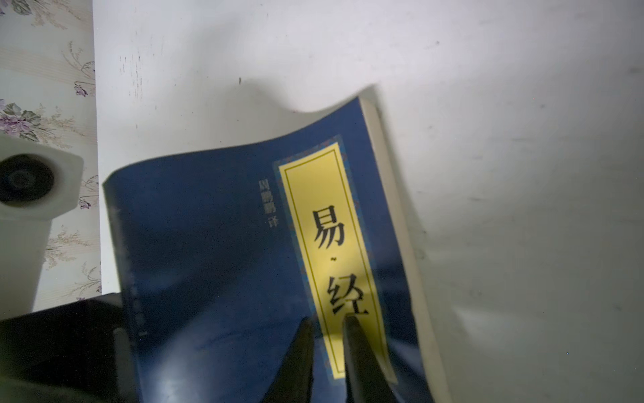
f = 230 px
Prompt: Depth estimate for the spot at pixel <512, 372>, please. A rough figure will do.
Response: Roughly 7 centimeters.

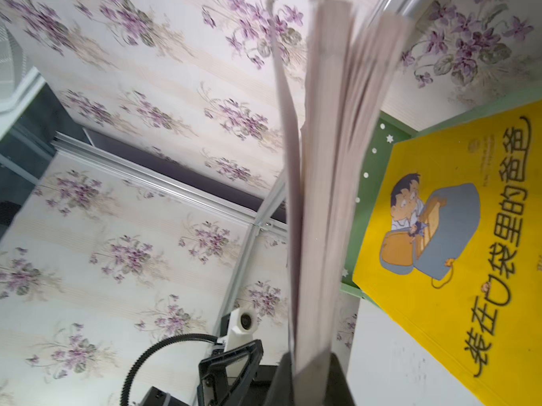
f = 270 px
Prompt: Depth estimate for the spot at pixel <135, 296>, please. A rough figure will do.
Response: Roughly 75 centimeters.

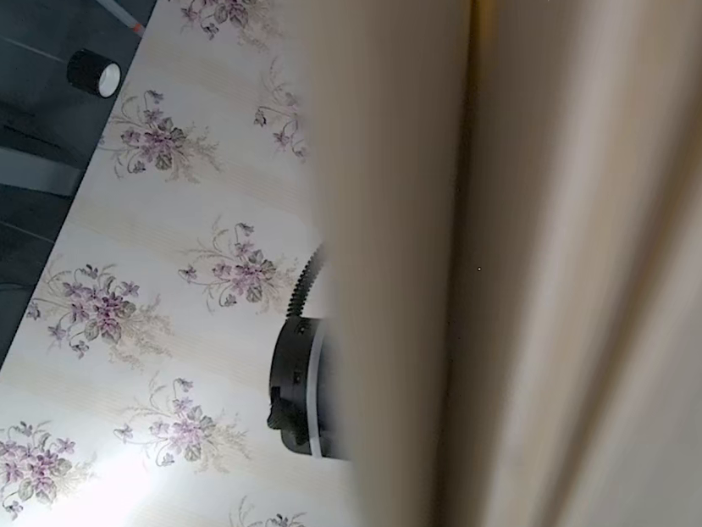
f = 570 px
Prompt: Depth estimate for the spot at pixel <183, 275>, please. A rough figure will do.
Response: Roughly 86 centimeters.

